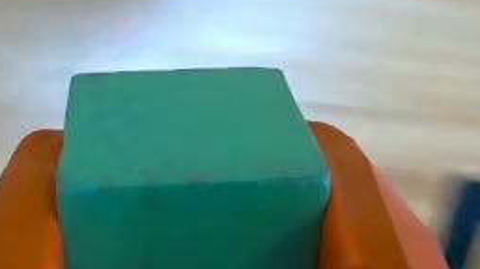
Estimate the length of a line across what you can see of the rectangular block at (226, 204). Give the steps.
True size ≈ 4.1 cm
Edge pixels: (58, 211), (327, 201)
Apparent size = √((327 − 58)² + (211 − 201)²) = 269 px
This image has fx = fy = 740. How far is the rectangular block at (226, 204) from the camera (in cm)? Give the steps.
Depth = focal length × true size / apparent size = 740 × 4.1 / 269 = 11.3 cm
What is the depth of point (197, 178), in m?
0.112
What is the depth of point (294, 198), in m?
0.113
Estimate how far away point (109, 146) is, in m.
0.120
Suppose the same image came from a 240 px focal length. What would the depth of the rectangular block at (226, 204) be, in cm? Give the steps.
Depth = focal length × true size / apparent size = 240 × 4.1 / 269 = 3.7 cm
